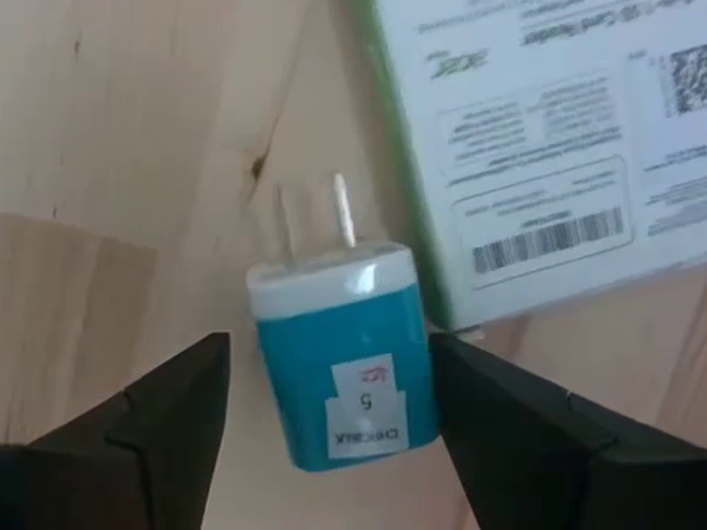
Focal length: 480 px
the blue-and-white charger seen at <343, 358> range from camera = 3.5 inches.
